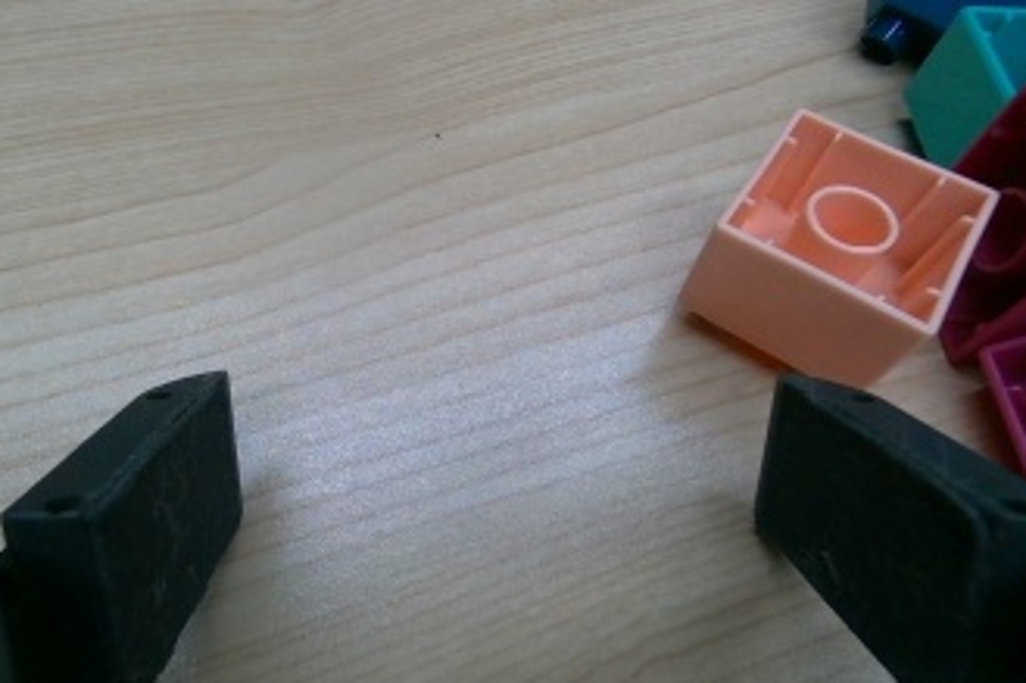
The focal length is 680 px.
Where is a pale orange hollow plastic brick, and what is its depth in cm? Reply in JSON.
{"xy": [824, 272], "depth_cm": 9.3}
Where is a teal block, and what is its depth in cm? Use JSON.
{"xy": [1005, 48], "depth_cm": 12.5}
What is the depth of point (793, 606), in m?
0.096
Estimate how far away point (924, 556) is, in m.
0.062
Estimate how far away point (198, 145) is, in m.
0.139
